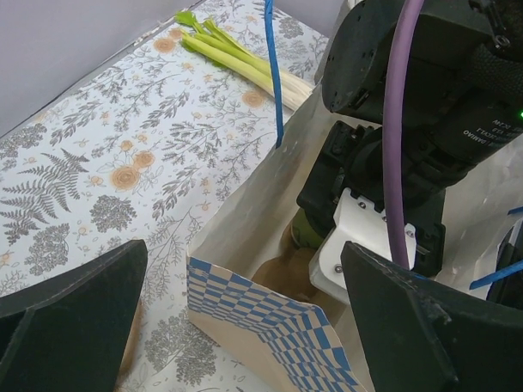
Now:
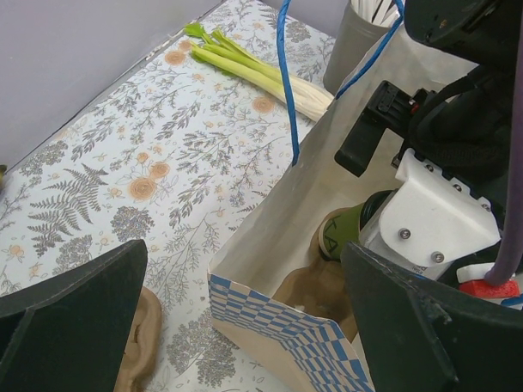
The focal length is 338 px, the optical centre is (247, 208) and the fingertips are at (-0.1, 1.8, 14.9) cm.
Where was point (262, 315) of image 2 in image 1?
[242, 304]
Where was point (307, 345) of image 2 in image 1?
[286, 335]
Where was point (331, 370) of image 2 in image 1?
[311, 361]
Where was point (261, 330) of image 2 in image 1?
[239, 321]
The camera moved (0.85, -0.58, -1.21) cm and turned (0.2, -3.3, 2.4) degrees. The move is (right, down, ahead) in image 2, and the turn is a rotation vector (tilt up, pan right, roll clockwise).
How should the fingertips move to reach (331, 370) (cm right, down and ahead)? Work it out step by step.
In image 1: (311, 361)
Lens distortion: small
Without the rotation = (311, 361) rotated by (-0.2, 3.3, -2.4) degrees = (338, 361)
Disparity in y = 361 - 370 = -9 px, too small to triangulate
Depth: about 23.6 cm
Right of the camera: about 6.0 cm
Down from the camera: about 11.4 cm
From the fingertips = (right, down, depth) - fingertips = (6.0, 11.4, 23.6) - (-0.1, 1.8, 14.9) = (6.1, 9.6, 8.7) cm
Would closing now pinch that exact spot? no
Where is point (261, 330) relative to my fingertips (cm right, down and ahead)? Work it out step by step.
In image 1: (239, 321)
Lens distortion: small
Without the rotation = (239, 321) rotated by (-0.2, 3.3, -2.4) degrees = (263, 322)
Disparity in y = 322 - 330 = -8 px, too small to triangulate
Depth: about 27.1 cm
Right of the camera = (x - centre x) * depth / focal length = (261 - 247) * 27.1 / 338 = 1.1 cm
Down from the camera = (y - centre y) * depth / focal length = (330 - 208) * 27.1 / 338 = 9.8 cm
From the fingertips = (right, down, depth) - fingertips = (1.1, 9.8, 27.1) - (-0.1, 1.8, 14.9) = (1.2, 8.0, 12.2) cm
Would closing now pinch that exact spot? no
